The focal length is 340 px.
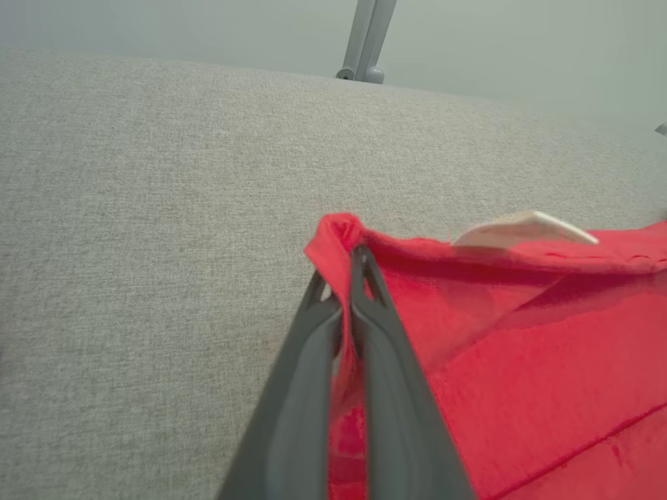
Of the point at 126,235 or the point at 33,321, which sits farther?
the point at 126,235

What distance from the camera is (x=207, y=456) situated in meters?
0.126

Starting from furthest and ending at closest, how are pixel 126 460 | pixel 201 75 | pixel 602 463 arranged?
pixel 201 75 → pixel 602 463 → pixel 126 460

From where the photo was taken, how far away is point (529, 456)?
150mm

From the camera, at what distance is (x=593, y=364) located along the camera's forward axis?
0.185 meters

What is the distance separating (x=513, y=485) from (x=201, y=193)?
208 millimetres

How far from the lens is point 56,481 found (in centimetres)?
11.2

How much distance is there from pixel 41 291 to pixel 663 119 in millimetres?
1401

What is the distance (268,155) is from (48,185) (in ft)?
0.402

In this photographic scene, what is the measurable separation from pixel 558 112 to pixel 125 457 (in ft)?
1.778

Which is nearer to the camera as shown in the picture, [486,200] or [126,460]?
[126,460]

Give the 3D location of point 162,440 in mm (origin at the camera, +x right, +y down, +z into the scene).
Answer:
(-63, 71, 126)

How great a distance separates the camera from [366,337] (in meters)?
0.076

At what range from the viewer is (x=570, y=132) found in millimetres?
383

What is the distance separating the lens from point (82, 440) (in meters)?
0.120

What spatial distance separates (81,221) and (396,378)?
0.175 meters

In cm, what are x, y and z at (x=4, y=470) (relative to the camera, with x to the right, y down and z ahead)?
(-11.1, 7.5, 11.0)

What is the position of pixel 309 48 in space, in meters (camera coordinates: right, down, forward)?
(-0.043, -0.361, 0.594)

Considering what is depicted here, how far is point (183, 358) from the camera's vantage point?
0.466ft

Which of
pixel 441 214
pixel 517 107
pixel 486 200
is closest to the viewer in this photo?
pixel 441 214

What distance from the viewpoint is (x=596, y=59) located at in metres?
0.734

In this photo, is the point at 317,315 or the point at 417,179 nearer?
the point at 317,315

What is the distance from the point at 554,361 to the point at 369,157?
0.561 feet
